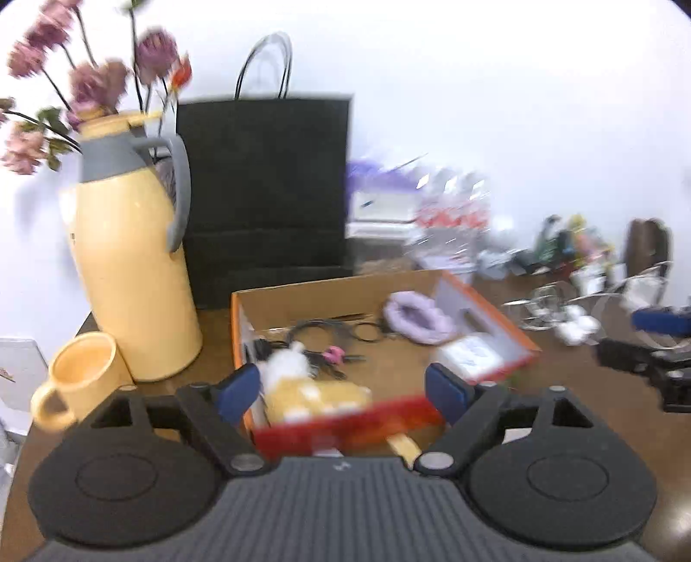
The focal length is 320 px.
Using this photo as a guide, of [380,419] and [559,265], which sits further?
[559,265]

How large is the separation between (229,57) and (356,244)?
1.225 ft

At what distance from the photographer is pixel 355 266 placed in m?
0.509

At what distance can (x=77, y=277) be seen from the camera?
0.500 meters

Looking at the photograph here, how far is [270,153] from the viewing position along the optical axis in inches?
15.88

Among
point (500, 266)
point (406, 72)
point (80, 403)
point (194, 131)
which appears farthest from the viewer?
point (500, 266)

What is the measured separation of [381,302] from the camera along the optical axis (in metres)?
0.485

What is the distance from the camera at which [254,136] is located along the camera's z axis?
38.9 cm

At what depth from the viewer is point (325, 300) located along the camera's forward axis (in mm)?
456

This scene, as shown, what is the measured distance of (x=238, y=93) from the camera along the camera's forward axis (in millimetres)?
420

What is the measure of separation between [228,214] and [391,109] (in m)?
0.327

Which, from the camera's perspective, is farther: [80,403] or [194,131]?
[194,131]

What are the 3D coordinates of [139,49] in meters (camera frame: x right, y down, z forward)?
(-0.227, -0.266, 0.228)

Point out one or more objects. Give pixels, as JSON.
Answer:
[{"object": "black coiled cable", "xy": [318, 331]}]

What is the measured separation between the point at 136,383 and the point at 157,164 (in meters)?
0.296

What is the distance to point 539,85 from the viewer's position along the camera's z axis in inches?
19.75

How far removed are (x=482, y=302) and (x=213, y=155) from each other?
1.372 feet

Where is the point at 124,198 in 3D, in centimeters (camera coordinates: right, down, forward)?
(-21.4, -8.8, 25.4)
